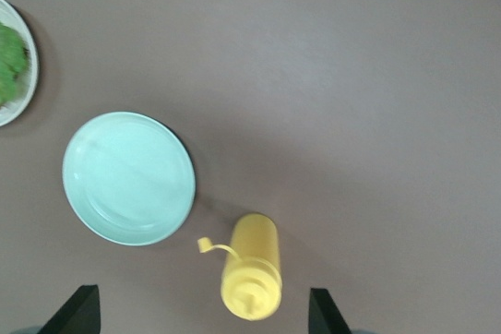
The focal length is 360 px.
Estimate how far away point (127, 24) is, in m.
0.496
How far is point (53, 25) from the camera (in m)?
0.511
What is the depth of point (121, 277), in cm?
57.6
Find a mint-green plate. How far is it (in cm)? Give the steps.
Pixel: (129, 181)
Endpoints: (63, 178), (194, 178)
Apparent size = 194 - 63 = 131 px
Physical size ≈ 19.8 cm
Depth = focal length · physical size / apparent size = 360 · 19.8 / 131 = 54.4 cm
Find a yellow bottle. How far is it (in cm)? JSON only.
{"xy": [252, 280], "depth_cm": 36.5}
